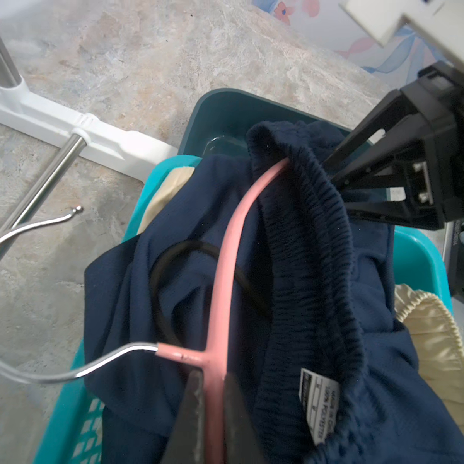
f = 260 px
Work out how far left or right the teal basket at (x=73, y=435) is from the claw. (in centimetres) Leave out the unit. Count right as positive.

-8.0

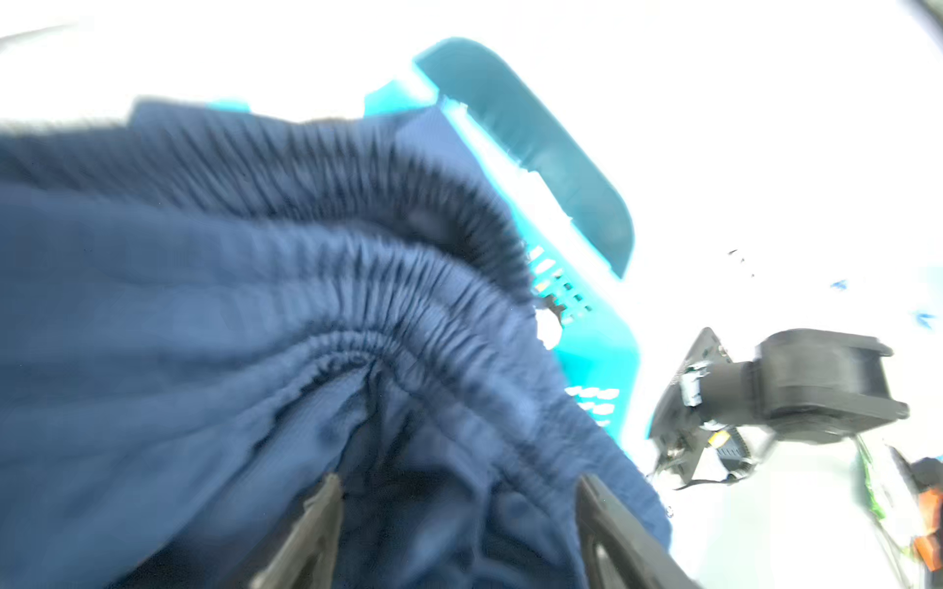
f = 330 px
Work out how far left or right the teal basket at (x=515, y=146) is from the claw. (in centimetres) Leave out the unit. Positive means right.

+5.4

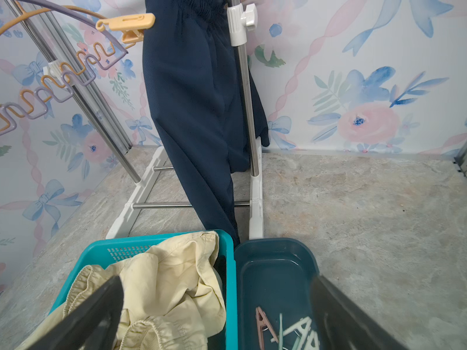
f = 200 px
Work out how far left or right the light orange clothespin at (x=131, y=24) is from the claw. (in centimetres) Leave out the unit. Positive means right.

-9.8

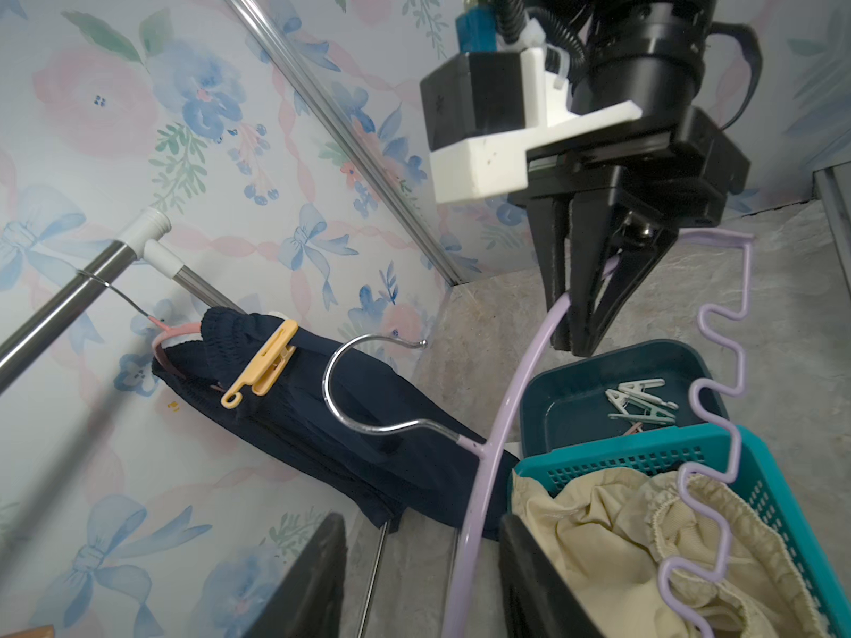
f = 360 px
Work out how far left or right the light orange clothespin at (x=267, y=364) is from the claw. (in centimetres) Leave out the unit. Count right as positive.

-12.2

